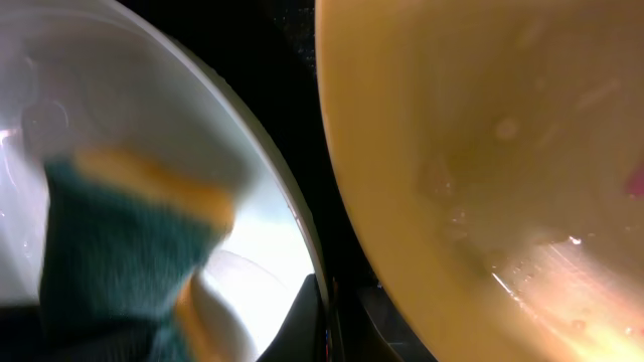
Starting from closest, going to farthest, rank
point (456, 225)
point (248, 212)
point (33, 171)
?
point (456, 225), point (248, 212), point (33, 171)

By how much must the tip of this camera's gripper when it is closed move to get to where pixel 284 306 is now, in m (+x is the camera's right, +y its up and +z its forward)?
(-0.012, -0.008, 0.016)

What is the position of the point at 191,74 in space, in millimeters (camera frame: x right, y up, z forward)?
(-39, 32, 100)

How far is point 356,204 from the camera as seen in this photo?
0.090 metres

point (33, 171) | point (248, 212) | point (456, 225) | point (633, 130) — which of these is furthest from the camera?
point (33, 171)

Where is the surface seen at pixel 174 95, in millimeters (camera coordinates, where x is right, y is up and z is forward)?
(-46, 27, 104)

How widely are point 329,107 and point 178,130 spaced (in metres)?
0.055

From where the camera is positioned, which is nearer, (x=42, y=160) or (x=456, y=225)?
(x=456, y=225)

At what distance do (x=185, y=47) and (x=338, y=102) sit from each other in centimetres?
5.1

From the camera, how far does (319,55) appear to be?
8.0cm

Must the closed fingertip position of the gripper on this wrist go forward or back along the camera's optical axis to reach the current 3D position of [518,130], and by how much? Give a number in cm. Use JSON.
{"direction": "back", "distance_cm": 2.3}

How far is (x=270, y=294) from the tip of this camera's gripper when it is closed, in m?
0.024

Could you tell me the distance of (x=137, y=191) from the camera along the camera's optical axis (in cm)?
12.0

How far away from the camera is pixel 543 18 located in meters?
0.063

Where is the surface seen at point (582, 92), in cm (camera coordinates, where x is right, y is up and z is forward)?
(5.3, 1.8, 6.5)

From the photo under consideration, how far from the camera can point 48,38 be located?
11.1cm

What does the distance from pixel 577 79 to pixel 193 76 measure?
0.098m

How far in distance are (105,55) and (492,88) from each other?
118mm

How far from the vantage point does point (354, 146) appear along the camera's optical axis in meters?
0.086

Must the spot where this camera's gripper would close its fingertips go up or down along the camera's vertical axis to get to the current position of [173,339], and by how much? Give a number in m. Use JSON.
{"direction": "down", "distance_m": 0.029}

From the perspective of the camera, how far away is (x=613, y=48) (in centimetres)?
6.2

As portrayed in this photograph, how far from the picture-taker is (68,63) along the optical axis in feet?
0.371

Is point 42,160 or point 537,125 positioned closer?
point 537,125

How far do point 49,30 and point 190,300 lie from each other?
0.351 ft

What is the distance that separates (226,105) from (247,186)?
0.026 m

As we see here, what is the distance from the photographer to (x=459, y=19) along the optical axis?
6.9 cm
